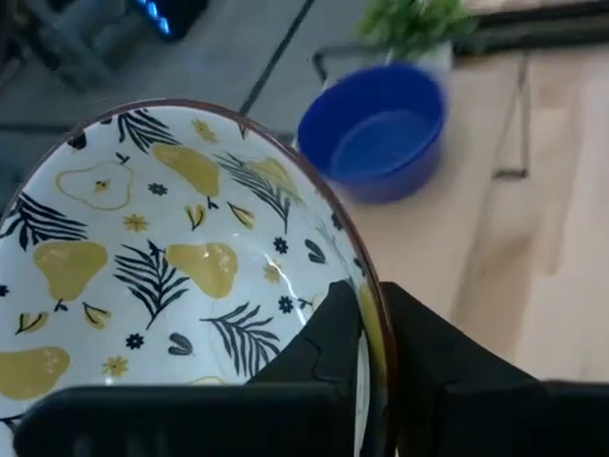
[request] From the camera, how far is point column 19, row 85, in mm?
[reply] 3682 millimetres
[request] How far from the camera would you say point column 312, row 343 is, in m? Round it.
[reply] 0.07 metres
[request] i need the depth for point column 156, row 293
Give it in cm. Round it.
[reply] 16 centimetres
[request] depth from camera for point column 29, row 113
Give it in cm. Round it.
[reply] 350 centimetres
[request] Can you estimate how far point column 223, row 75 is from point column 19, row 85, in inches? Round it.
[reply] 88 inches
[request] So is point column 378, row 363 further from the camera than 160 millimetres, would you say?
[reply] No
